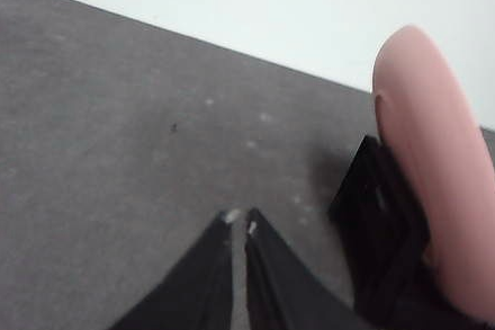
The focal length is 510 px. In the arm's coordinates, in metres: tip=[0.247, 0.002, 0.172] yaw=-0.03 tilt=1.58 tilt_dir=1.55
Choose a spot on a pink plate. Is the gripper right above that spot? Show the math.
Pink plate: pixel (443, 170)
Spot straight below the gripper: below the picture
Gap right in the picture ≈ 0.117 m
Gap up in the picture ≈ 0.136 m
Picture right, in the arm's axes = (cos(yaw), sin(yaw)) = (cos(-0.03), sin(-0.03)) = (1.000, -0.030)
Picture up, in the arm's axes = (-sin(yaw), cos(yaw)) = (0.030, 1.000)
Move = gap right · picture right + gap up · picture up = 0.117 · (1.000, -0.030) + 0.136 · (0.030, 1.000) = (0.121, 0.132) m
Goal = tip + move = (0.247, 0.002) + (0.121, 0.132) = (0.368, 0.134) m
Distance to move = √(0.121² + 0.132²) = 0.179 m
Lined up (within 0.02 m)? 0.179 ≥ 0.02, so no
